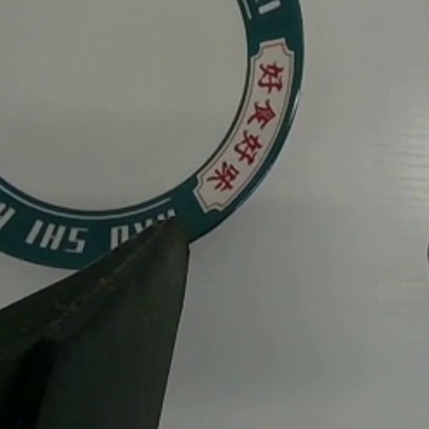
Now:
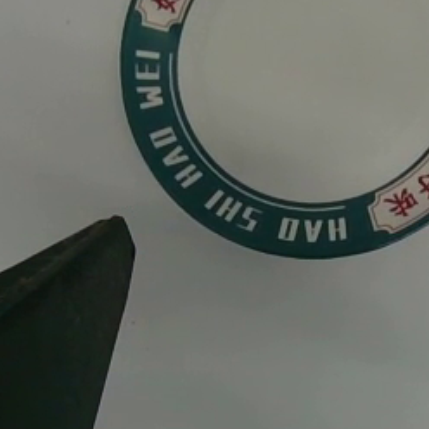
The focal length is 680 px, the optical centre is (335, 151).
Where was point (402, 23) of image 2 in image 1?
out of view
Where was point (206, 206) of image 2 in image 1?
[28, 242]
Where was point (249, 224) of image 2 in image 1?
[78, 245]
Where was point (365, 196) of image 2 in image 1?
[188, 181]
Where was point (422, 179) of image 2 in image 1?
[238, 147]
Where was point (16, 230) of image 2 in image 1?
out of view
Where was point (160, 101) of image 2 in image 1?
out of view
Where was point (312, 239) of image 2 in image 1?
hidden
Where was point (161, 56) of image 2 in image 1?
out of view
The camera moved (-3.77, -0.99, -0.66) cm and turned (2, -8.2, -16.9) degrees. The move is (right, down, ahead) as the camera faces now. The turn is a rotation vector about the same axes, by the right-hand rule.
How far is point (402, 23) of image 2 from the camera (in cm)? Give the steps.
Match in image 1: out of view, so can't triangulate
Depth by eye ~ 30.9 cm
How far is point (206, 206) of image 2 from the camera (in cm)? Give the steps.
Match in image 1: (28, 242)
Lens distortion: small
Without the rotation = (28, 242) rotated by (-2, 8.2, 16.9) degrees = (121, 186)
Shift in x = 121 - 206 = -85 px
Pixels from centre = 121 - 335 = -214 px
Depth = (focal length * move right - pixels from centre * move ahead) / shift = (680 * (-3.77) - (-214) * (-0.66)) / (-85) = (-2563.6 - 141.24) / (-85) = -2704.84 / (-85) = 31.8 cm
